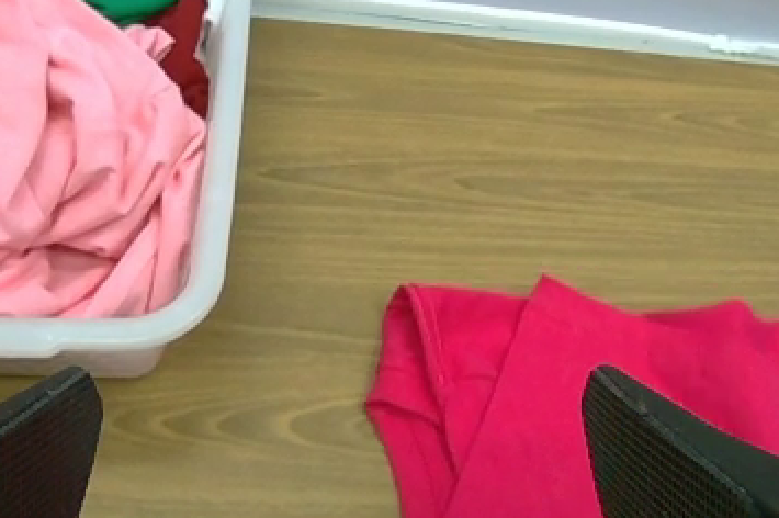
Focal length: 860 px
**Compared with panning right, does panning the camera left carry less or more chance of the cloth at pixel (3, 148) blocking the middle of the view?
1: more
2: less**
1

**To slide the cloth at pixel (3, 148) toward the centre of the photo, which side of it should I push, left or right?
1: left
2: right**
1

